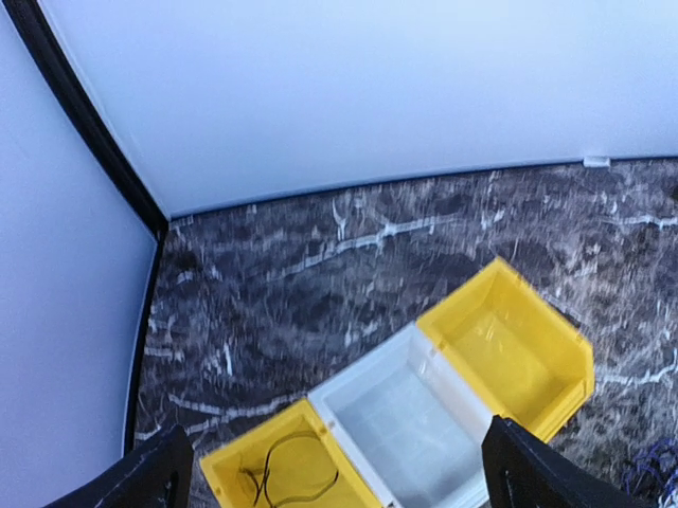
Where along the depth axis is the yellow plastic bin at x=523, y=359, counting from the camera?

Its depth is about 362 millimetres.

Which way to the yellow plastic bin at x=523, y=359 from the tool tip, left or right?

Going by the photo, right.

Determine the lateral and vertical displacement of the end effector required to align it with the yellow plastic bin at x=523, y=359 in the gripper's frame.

Go 216 millimetres right and 168 millimetres down.

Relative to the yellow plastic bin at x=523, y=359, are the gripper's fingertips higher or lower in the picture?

The gripper's fingertips are lower in the picture.

